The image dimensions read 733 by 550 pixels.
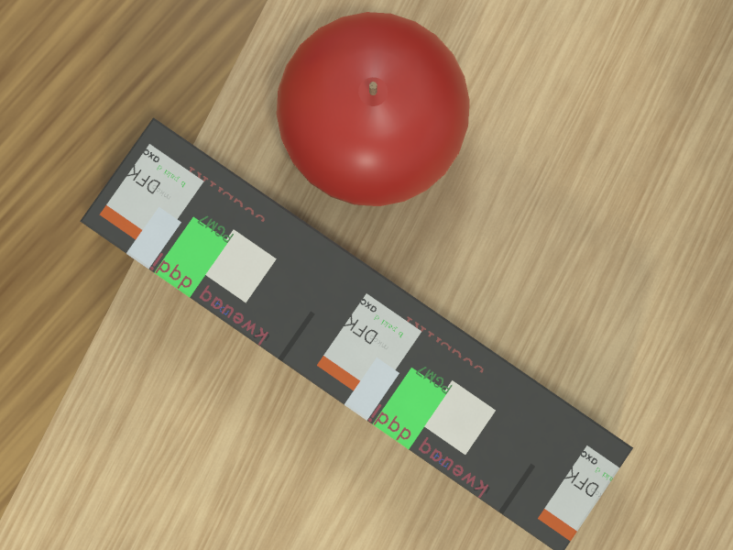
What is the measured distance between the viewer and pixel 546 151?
0.546 meters

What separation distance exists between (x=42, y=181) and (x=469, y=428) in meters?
0.187

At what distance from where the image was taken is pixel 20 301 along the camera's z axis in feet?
1.781

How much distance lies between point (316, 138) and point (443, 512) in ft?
0.488

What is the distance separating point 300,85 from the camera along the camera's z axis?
493 mm

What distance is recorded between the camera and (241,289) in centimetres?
50.4

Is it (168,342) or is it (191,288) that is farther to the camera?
(168,342)

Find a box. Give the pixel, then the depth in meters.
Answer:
(357, 335), 0.503 meters

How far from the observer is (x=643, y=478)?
0.537 metres

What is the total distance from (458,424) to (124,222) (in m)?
0.136

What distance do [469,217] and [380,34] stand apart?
8.7cm

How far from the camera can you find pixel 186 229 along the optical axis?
1.659ft

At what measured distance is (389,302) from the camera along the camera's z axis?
503mm

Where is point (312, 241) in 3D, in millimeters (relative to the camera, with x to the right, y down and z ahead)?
(-19, -12, 505)

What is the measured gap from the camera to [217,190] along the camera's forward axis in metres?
0.507

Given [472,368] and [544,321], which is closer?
[472,368]

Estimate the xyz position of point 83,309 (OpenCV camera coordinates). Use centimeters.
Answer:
(-10.6, 1.3, 54.3)
